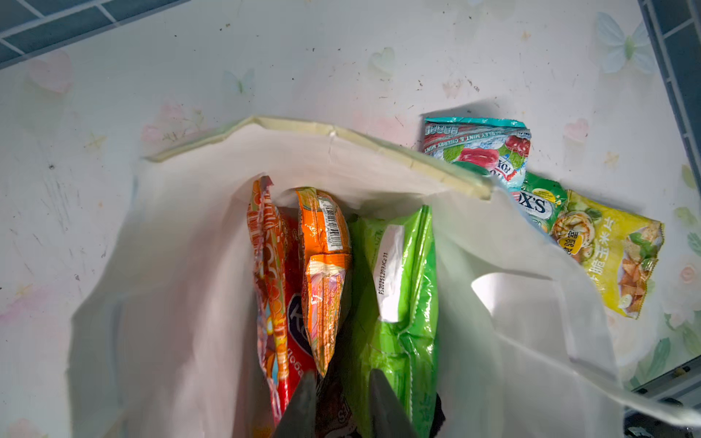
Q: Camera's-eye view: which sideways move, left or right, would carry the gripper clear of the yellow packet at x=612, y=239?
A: Left.
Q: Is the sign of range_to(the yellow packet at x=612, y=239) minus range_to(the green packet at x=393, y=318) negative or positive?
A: Positive.
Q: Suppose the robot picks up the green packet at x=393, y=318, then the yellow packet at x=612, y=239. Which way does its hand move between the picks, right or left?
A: Right.
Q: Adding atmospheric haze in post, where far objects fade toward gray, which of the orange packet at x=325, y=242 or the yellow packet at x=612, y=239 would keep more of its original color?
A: The orange packet.
